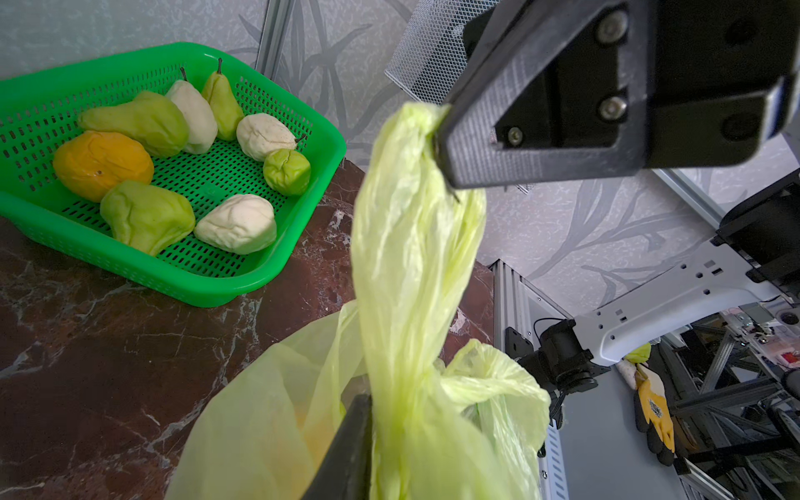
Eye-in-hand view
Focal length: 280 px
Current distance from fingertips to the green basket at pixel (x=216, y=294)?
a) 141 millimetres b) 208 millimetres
b
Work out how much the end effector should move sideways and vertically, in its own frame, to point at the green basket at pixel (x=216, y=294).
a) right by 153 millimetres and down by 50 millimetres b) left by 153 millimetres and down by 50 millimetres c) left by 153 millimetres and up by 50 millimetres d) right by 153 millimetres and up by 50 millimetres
b
